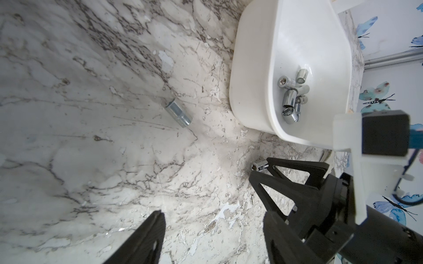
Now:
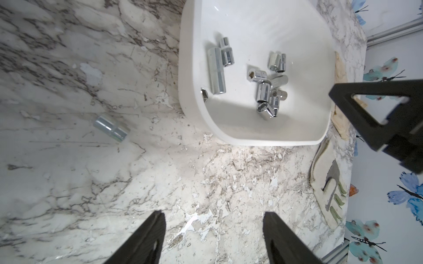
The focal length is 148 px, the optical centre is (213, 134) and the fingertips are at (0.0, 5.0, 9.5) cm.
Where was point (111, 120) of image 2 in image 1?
[179, 106]
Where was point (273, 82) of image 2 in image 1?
[298, 90]
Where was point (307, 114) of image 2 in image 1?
[322, 122]
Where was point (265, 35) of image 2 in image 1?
[295, 47]
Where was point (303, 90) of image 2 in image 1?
[319, 101]
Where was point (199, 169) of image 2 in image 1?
[234, 162]
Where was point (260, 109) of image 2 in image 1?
[285, 113]
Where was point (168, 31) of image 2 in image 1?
[225, 32]
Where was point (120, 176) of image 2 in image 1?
[176, 159]
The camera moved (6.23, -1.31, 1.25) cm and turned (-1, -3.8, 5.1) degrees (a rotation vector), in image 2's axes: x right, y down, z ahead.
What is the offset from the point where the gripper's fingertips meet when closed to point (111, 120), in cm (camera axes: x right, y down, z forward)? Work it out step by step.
In image 1: (179, 106)
Lens distortion: small
Corrected for the turn = (179, 106) rotated by (1, 3.8, -5.1) degrees = (187, 106)
Parallax in x = 187 − 111 = 76 px
Pixels from centre = 187 − 213 = -26 px
Depth = (focal length × move right − pixels from centre × move ahead) ÷ parallax = (148 × 6.23 − (-26) × 1.25) ÷ 76 = (922.04 − (-32.5)) ÷ 76 = 954.54 ÷ 76 = 12.6 cm
Right of the camera = (x − centre x) × depth ÷ focal length = (111 − 213) × 12.6 ÷ 148 = -8.7 cm
Down from the camera = (y − centre y) × depth ÷ focal length = (120 − 134) × 12.6 ÷ 148 = -1.2 cm
From the fingertips = (right, down, depth) − fingertips = (-8.7, -1.2, 12.6) − (0.0, 5.0, 9.5) = (-8.7, -6.2, 3.1) cm
Would closing now pinch that exact spot? no
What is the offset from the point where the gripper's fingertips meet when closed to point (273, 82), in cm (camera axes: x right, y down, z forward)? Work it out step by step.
In image 1: (298, 90)
Lens distortion: small
Corrected for the turn = (298, 90) rotated by (1, 3.8, -5.1) degrees = (307, 77)
Parallax in x = 307 − 273 = 34 px
Pixels from centre = 307 − 213 = 94 px
Depth = (focal length × move right − pixels from centre × move ahead) ÷ parallax = (148 × 6.23 − 94 × 1.25) ÷ 34 = (922.04 − 117.5) ÷ 34 = 804.54 ÷ 34 = 23.7 cm
Right of the camera ≈ 9.5 cm
Down from the camera ≈ -7.8 cm
From the fingertips = (right, down, depth) − fingertips = (9.5, -7.8, 23.7) − (0.0, 5.0, 9.5) = (9.5, -12.8, 14.2) cm
Would closing now pinch that exact spot? no
